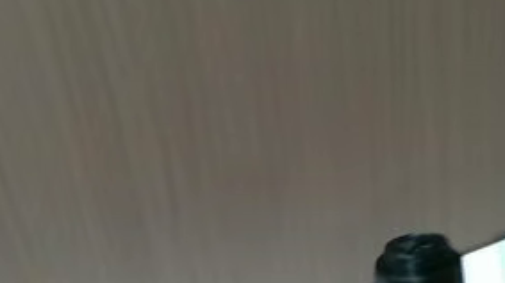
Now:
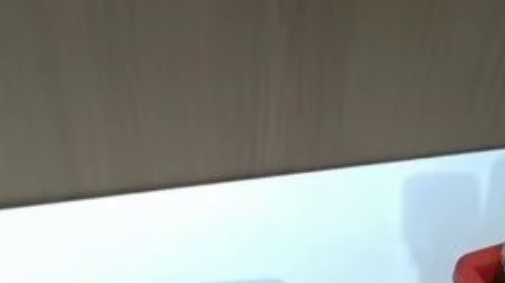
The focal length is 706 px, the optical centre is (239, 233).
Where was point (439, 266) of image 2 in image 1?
out of view
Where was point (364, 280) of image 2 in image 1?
out of view
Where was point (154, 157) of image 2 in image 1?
out of view
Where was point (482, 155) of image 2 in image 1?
out of view
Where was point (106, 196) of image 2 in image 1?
out of view
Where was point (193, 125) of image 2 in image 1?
out of view
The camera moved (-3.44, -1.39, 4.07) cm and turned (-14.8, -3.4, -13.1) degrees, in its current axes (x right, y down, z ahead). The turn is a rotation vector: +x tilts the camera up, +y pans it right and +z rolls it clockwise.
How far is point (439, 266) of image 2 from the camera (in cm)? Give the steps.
Same point in image 1: out of view, so can't triangulate
Depth by eye ~ 45.7 cm
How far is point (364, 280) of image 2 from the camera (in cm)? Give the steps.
Same point in image 1: out of view, so can't triangulate
Depth by eye ~ 44.5 cm
